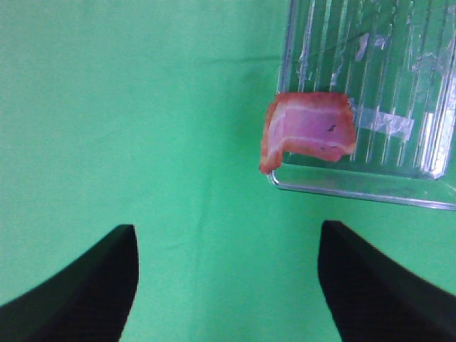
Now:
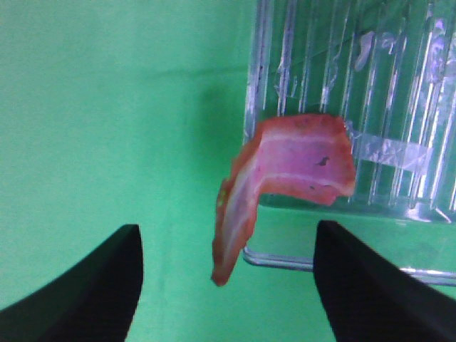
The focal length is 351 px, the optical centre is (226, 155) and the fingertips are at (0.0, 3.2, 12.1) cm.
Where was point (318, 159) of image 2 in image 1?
[327, 127]
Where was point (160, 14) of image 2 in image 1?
[216, 18]
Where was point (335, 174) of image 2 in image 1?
[341, 138]
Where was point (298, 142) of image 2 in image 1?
[313, 113]
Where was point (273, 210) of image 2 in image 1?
[292, 166]
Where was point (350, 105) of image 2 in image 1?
[352, 86]
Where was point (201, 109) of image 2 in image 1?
[241, 87]
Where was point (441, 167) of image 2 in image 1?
[421, 135]
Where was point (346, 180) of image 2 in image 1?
[349, 142]
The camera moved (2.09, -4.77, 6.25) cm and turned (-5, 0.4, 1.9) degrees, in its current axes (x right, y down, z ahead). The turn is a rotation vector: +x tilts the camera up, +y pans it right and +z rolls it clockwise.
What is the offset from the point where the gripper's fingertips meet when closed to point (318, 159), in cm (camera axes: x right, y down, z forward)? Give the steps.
Match in image 1: (327, 127)
Lens distortion: small
Without the rotation = (327, 127) rotated by (5, -0.4, -1.9) degrees = (324, 93)
Parallax in y = 93 - 159 = -66 px
Pixels from centre = 93 - 155 = -62 px
Depth = (focal length × move down - pixels from centre × move ahead) / parallax = (351 × (-4.77) - (-62) × 6.25) / (-66) = (-1674.27 - (-387.5)) / (-66) = -1286.77 / (-66) = 19.5 cm
Right of the camera = (x - centre x) × depth / focal length = (318 - 226) × 19.5 / 351 = 5.1 cm
Down from the camera = (y - centre y) × depth / focal length = (159 - 155) × 19.5 / 351 = 0.2 cm
Offset = (right, down, depth) - fingertips = (5.1, 0.2, 19.5) - (0.0, 3.2, 12.1) = (5.1, -3.0, 7.4) cm
Is that point where the fingertips would close? no
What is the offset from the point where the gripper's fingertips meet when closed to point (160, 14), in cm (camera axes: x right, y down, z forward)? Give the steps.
Match in image 1: (216, 18)
Lens distortion: small
Without the rotation = (216, 18) rotated by (5, -0.4, -1.9) degrees = (208, -18)
Parallax in x = 208 - 160 = 48 px
Pixels from centre = 208 - 226 = -18 px
Depth = (focal length × move right - pixels from centre × move ahead) / parallax = (351 × 2.09 - (-18) × 6.25) / 48 = (733.59 - (-112.5)) / 48 = 846.09 / 48 = 17.6 cm
Right of the camera = (x - centre x) × depth / focal length = (160 - 226) × 17.6 / 351 = -3.3 cm
Down from the camera = (y - centre y) × depth / focal length = (14 - 155) × 17.6 / 351 = -7.1 cm
Offset = (right, down, depth) - fingertips = (-3.3, -7.1, 17.6) - (0.0, 3.2, 12.1) = (-3.3, -10.3, 5.5) cm
Is that point where the fingertips would close? no
